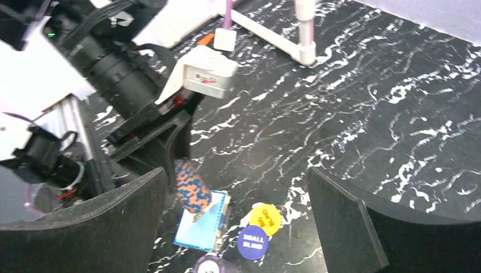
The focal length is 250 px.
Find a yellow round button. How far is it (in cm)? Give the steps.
Position in the image: (266, 214)
Endpoints: (253, 209), (279, 226)
Size in pixels = √((279 − 253)² + (226 − 209)²) = 31 px
Actual size ≈ 4.7 cm
Distance from the camera = focal length × actual size ÷ size in pixels = 250 × 4.7 ÷ 31 = 37.9 cm
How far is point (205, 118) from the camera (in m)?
0.53
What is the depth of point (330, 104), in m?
0.46
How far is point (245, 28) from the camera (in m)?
0.65
